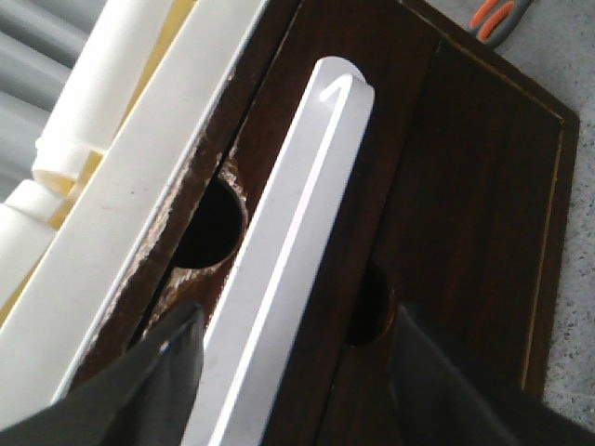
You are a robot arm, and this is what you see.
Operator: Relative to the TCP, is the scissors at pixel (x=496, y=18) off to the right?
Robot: Yes.
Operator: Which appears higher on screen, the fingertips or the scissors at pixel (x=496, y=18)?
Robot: The scissors at pixel (x=496, y=18).
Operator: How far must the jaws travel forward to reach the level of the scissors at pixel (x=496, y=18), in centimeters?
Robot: 37.5 cm.
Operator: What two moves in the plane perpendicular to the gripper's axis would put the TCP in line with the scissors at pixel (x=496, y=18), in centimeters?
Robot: 19.5 cm to the right and 8.4 cm up.
